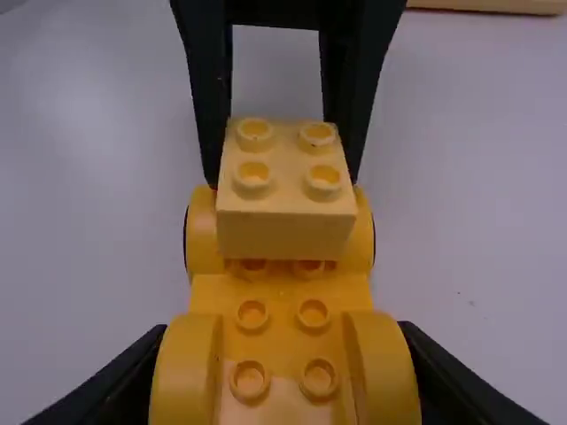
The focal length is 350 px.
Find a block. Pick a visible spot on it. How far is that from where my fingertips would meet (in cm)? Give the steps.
Where the fingertips would meet: pixel (287, 343), depth ≈ 9.5 cm
Block: pixel (285, 204), depth ≈ 8.1 cm
Forward = object depth - fingertip depth = 8.1 - 9.5 = -1.4 cm
Right of the fingertips ≈ 0.0 cm
Down from the fingertips ≈ -3.8 cm
Distance = sqrt(forward^2 + right^2 + down^2) = sqrt((-1.4)^2 + 0.0^2 + (-3.8)^2) = 4.0 cm
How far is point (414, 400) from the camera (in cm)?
7.2
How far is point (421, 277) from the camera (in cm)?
12.7
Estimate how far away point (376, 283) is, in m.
0.12
